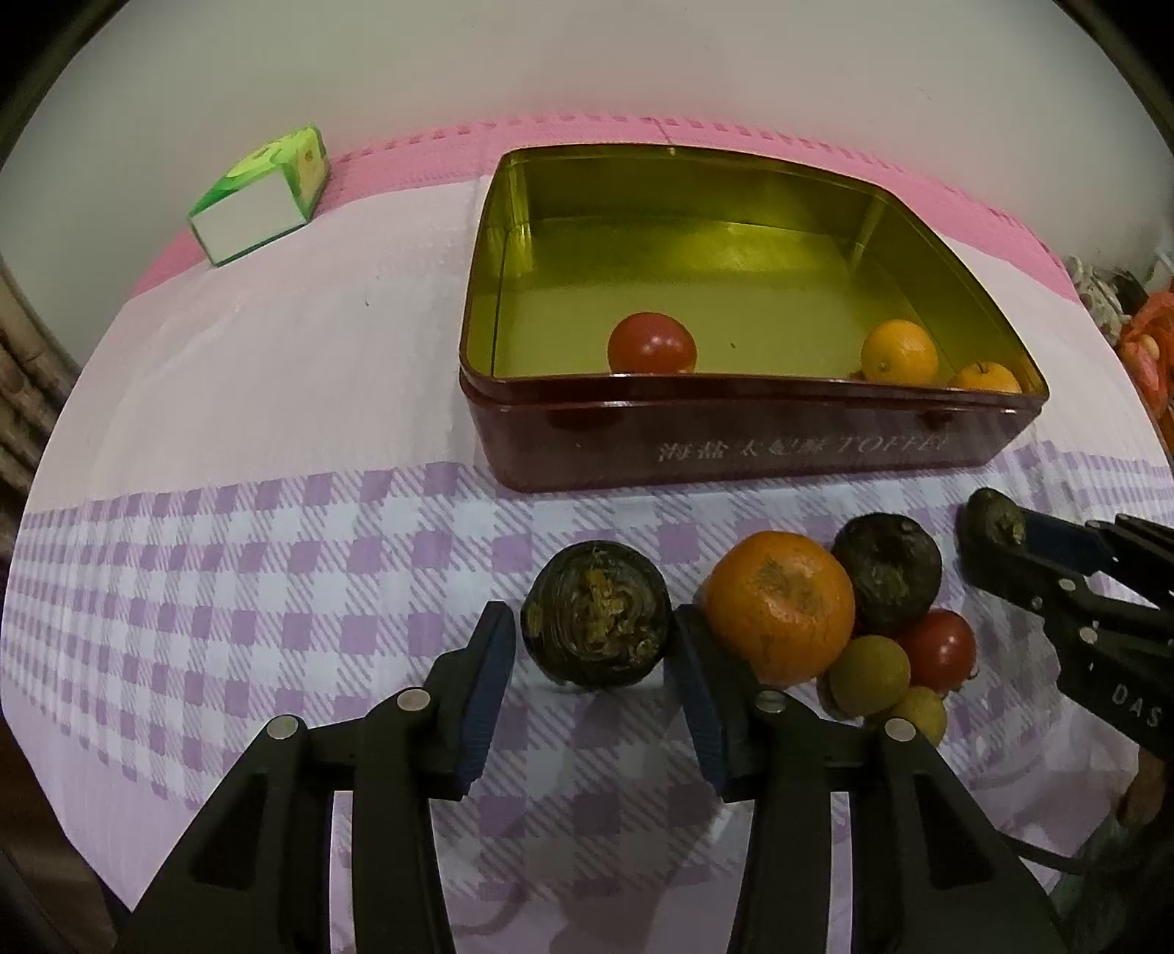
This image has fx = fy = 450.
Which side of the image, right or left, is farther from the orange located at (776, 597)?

left

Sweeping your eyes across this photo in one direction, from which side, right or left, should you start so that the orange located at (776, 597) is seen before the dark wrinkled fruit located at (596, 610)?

right

